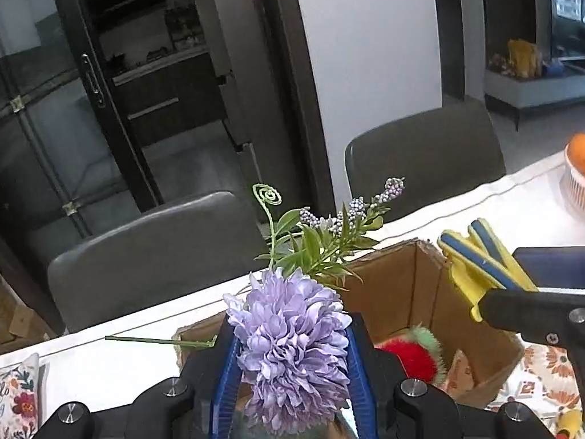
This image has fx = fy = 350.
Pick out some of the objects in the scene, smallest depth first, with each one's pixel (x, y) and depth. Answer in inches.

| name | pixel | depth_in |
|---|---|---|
| red and green plush toy | [419, 353] | 11.7 |
| dark gray chair | [174, 250] | 20.4 |
| dark gray chair | [452, 149] | 24.1 |

